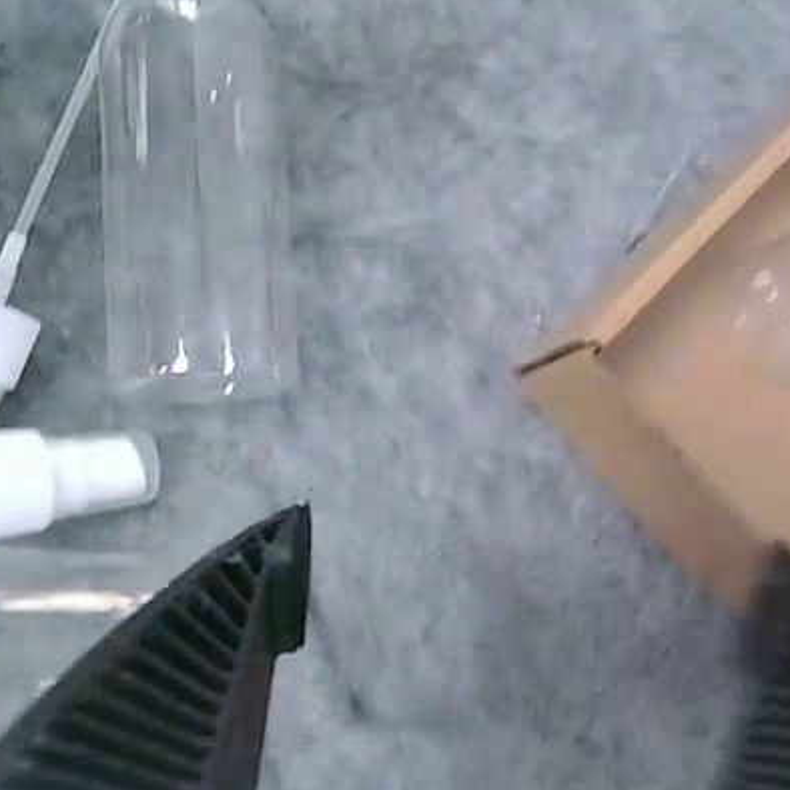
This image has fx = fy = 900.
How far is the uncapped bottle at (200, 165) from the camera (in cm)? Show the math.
Real span ≈ 4.7 cm
Edge pixels: (100, 171), (285, 161)
Span in the image = √((285 - 100)² + (171 - 161)²) = 185 px
Depth = focal length · real span / span in the image = 900 · 4.7 / 185 = 22.9 cm
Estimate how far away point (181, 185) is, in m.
0.235
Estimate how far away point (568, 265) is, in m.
0.258
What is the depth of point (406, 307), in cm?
24.4
